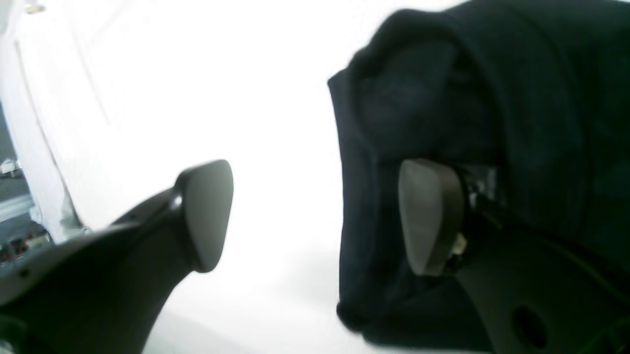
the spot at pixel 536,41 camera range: 93mm
